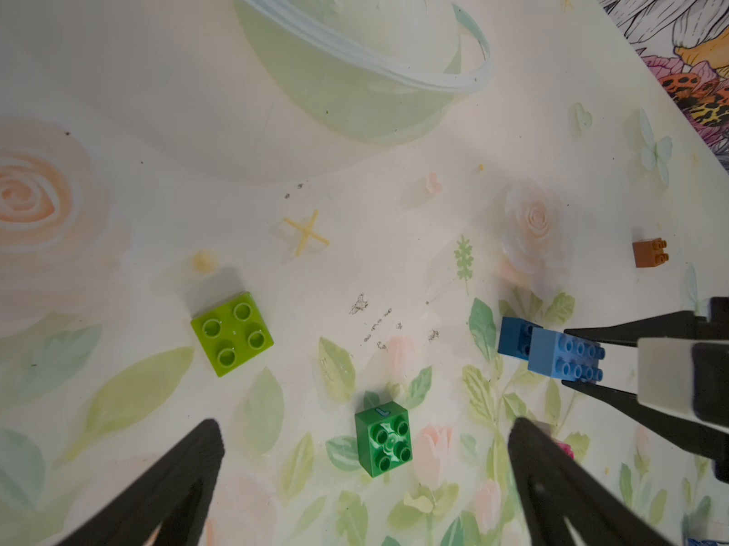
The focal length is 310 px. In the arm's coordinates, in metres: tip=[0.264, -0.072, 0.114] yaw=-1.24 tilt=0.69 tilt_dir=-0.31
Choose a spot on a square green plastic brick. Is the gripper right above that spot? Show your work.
Square green plastic brick: pixel (383, 442)
Spot straight below the gripper: (291, 360)
Gap right in the picture ≈ 0.055 m
Gap up in the picture ≈ -0.050 m
Picture right, in the arm's axes = (cos(yaw), sin(yaw)) = (cos(-1.24), sin(-1.24)) = (0.325, -0.946)
Picture up, in the arm's axes = (-sin(yaw), cos(yaw)) = (0.946, 0.325)
Move = gap right × picture right + gap up × picture up = 0.055 × (0.325, -0.946) + (-0.050) × (0.946, 0.325) = (-0.029, -0.068) m
Goal = tip + move = (0.264, -0.072) + (-0.029, -0.068) = (0.235, -0.140) m
Distance to move = √((-0.029)² + (-0.068)²) = 0.074 m
Lined up (within 0.02 m)? 0.074 ≥ 0.02, so no
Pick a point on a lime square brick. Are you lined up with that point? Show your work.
Lime square brick: pixel (230, 333)
Spot straight below the gripper: (291, 360)
Gap right in the picture ≈ -0.036 m
Gap up in the picture ≈ 0.021 m
Picture right, in the arm's axes = (cos(yaw), sin(yaw)) = (cos(-1.24), sin(-1.24)) = (0.325, -0.946)
Picture up, in the arm's axes = (-sin(yaw), cos(yaw)) = (0.946, 0.325)
Move = gap right × picture right + gap up × picture up = -0.036 × (0.325, -0.946) + 0.021 × (0.946, 0.325) = (0.008, 0.041) m
Goal = tip + move = (0.264, -0.072) + (0.008, 0.041) = (0.272, -0.031) m
Distance to move = √(0.008² + 0.041²) = 0.042 m
Lined up (within 0.02 m)? 0.042 ≥ 0.02, so no
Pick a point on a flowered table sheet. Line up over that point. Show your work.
Flowered table sheet: pixel (130, 226)
Spot straight below the gripper: (291, 360)
Gap right in the picture ≈ -0.086 m
Gap up in the picture ≈ 0.074 m
Picture right, in the arm's axes = (cos(yaw), sin(yaw)) = (cos(-1.24), sin(-1.24)) = (0.325, -0.946)
Picture up, in the arm's axes = (-sin(yaw), cos(yaw)) = (0.946, 0.325)
Move = gap right × picture right + gap up × picture up = -0.086 × (0.325, -0.946) + 0.074 × (0.946, 0.325) = (0.042, 0.105) m
Goal = tip + move = (0.264, -0.072) + (0.042, 0.105) = (0.306, 0.033) m
Distance to move = √(0.042² + 0.105²) = 0.113 m
Lined up to begin with (within 0.02 m)? 0.113 ≥ 0.02, so no
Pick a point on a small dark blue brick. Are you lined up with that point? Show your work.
Small dark blue brick: pixel (513, 337)
Spot straight below the gripper: (291, 360)
Gap right in the picture ≈ 0.193 m
Gap up in the picture ≈ 0.001 m
Picture right, in the arm's axes = (cos(yaw), sin(yaw)) = (cos(-1.24), sin(-1.24)) = (0.325, -0.946)
Picture up, in the arm's axes = (-sin(yaw), cos(yaw)) = (0.946, 0.325)
Move = gap right × picture right + gap up × picture up = 0.193 × (0.325, -0.946) + 0.001 × (0.946, 0.325) = (0.064, -0.182) m
Goal = tip + move = (0.264, -0.072) + (0.064, -0.182) = (0.328, -0.254) m
Distance to move = √(0.064² + (-0.182)²) = 0.193 m
Lined up (within 0.02 m)? 0.193 ≥ 0.02, so no
